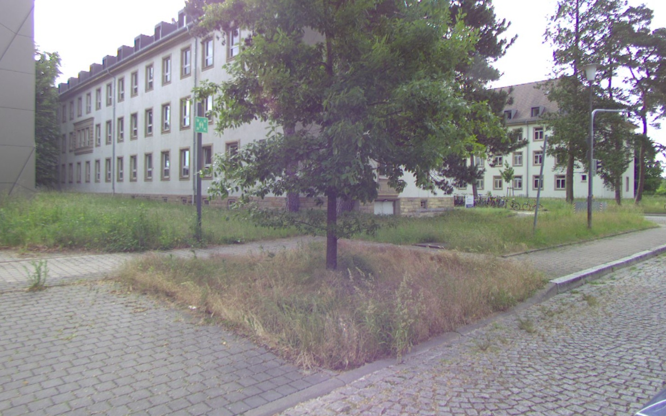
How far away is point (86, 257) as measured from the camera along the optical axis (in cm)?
866

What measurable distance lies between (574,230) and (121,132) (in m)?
35.4

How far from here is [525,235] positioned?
1223 cm

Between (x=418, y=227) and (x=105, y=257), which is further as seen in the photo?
(x=418, y=227)

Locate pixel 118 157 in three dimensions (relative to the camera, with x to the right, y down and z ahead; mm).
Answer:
(-19471, -4396, 39249)

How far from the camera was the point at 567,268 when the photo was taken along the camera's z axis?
8.84 meters

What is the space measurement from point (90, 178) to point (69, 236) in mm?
39187

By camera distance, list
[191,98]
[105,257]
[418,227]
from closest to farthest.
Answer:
[191,98], [105,257], [418,227]

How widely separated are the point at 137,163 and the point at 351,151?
34016 millimetres

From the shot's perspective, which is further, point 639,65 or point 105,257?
point 639,65

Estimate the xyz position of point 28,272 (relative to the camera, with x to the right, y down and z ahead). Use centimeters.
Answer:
(-454, 93, 639)

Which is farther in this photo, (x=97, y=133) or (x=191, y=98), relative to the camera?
(x=97, y=133)

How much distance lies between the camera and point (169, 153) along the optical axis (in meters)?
32.2

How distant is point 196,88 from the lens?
7163mm

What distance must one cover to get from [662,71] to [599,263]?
40.8 meters

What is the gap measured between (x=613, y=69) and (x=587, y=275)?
136ft

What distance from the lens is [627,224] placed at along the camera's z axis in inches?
726

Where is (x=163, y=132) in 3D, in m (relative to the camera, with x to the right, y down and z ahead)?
(-12.73, -5.43, 32.84)

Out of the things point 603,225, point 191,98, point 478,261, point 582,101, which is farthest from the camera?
point 582,101

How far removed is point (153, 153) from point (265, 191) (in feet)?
93.2

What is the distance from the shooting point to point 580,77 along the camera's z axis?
44.0 m

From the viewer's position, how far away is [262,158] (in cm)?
661

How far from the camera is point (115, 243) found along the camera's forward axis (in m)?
10.0
